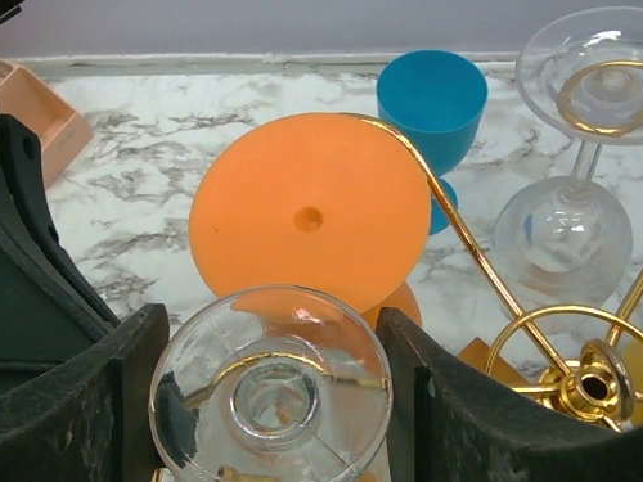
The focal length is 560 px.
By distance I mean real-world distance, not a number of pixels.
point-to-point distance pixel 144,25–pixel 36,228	606 mm.
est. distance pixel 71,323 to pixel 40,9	674 mm.
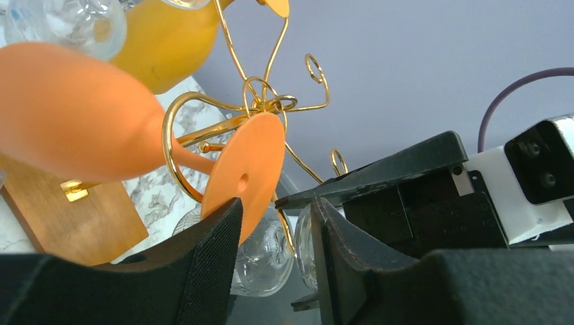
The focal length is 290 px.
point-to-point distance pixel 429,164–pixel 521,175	53 mm.
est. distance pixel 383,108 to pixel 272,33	289 mm.
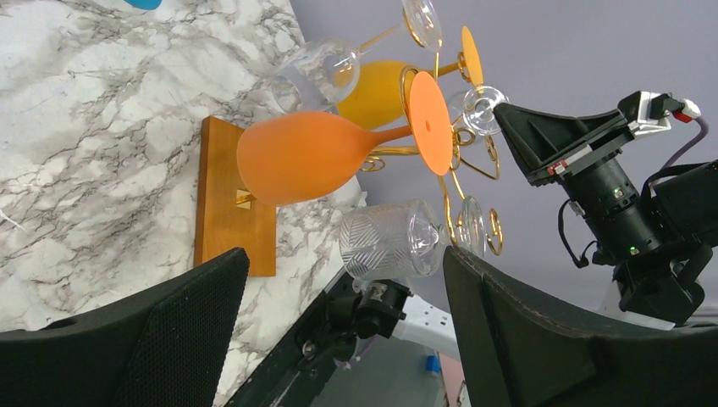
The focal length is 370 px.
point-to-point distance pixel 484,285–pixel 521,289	10 mm.
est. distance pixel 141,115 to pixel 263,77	240 mm.
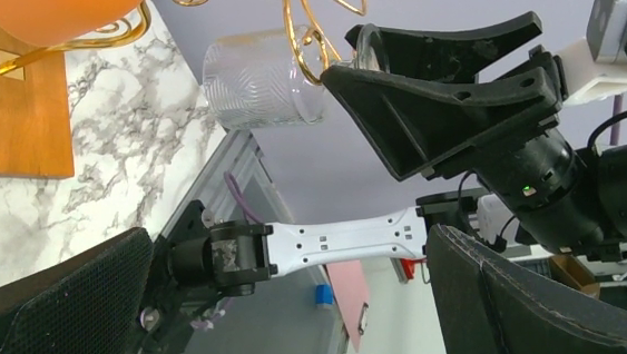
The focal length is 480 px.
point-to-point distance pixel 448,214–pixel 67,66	476 mm.
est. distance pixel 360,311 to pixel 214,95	958 mm.
